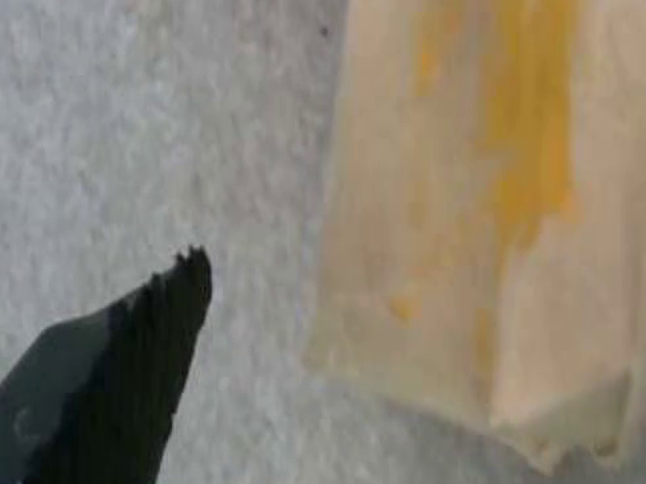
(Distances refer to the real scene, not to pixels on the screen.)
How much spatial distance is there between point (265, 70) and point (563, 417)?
150 mm

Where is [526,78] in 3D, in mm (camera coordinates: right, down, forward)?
(45, -27, 139)

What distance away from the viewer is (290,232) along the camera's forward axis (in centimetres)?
23.6

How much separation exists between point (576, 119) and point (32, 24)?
0.246m

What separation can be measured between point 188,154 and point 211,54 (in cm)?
2.9

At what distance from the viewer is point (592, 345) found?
0.128 m

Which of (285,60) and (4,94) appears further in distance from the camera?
(4,94)

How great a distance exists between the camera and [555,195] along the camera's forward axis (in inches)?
5.27

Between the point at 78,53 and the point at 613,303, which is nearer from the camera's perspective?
the point at 613,303

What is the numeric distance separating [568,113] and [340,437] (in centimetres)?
12.7

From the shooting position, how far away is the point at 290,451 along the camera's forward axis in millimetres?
235

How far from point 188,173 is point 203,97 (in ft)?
0.074

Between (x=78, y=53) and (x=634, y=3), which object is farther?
(x=78, y=53)

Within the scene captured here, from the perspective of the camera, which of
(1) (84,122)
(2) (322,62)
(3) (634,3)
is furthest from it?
(1) (84,122)

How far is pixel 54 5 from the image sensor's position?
0.291 m

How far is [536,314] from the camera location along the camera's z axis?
137 mm

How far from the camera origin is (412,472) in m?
0.213

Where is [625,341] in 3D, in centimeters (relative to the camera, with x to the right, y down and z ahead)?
(6.2, 1.5, 12.4)

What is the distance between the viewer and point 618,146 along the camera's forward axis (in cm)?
12.4

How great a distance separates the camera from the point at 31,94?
0.297m

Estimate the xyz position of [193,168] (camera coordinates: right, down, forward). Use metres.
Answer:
(-0.047, -0.021, 0.257)

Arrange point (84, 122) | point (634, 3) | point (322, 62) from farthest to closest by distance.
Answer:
point (84, 122) > point (322, 62) > point (634, 3)

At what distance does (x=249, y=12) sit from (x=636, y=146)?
160 millimetres
